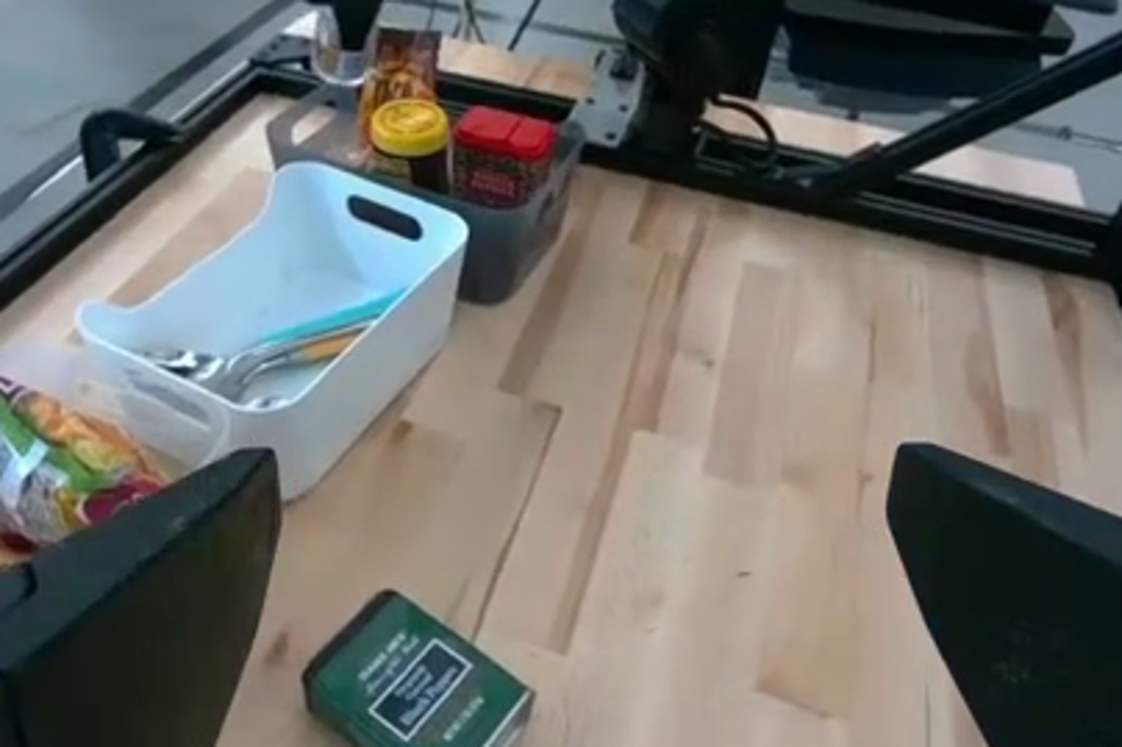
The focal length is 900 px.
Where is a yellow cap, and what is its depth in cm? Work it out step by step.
Location: (406, 126)
Edge pixels: (370, 127), (448, 127)
Span in the image = 448 - 370 = 78 px
Real span ≈ 4.9 cm
Distance from the camera = focal length × real span / span in the image = 900 × 4.9 / 78 = 56.5 cm
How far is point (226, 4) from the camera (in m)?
3.07
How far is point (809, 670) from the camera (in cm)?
42.5
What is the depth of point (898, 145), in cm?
67.7
